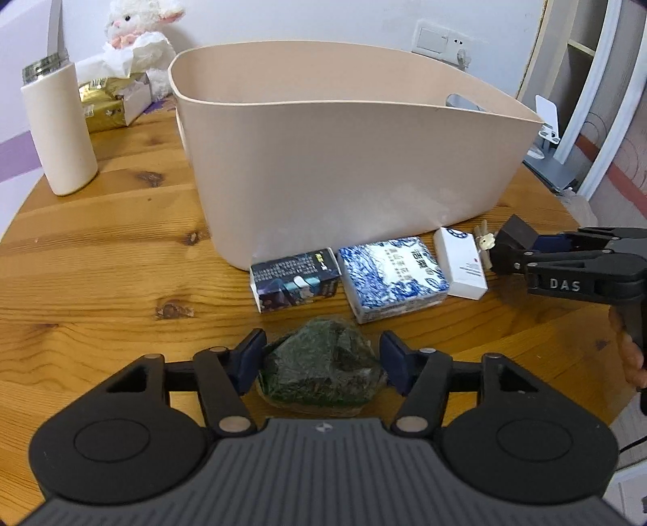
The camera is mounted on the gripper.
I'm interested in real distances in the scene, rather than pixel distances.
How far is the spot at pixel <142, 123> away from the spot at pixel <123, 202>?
20.3 cm
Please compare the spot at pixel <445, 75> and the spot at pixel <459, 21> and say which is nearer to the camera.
The spot at pixel <445, 75>
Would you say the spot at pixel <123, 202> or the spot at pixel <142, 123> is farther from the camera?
The spot at pixel <142, 123>
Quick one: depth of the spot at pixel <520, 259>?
18.9 cm
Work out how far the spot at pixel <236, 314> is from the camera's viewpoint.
17.7 cm
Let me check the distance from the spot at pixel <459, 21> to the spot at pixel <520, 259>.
67.5 cm
